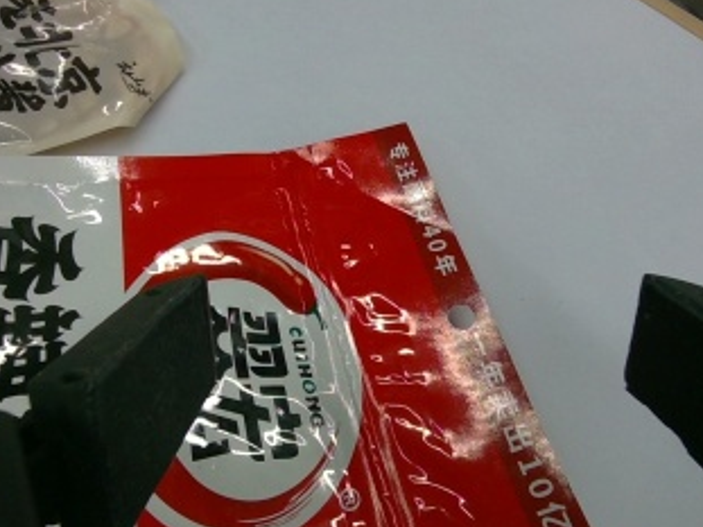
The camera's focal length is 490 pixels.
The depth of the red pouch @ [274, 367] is 13.5 centimetres.
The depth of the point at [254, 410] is 12.8 centimetres.
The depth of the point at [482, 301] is 14.8 centimetres.
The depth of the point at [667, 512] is 13.8 centimetres.
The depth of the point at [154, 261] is 14.5 centimetres.
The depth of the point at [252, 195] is 16.5 centimetres.
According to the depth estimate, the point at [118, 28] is 18.6 centimetres from the camera.
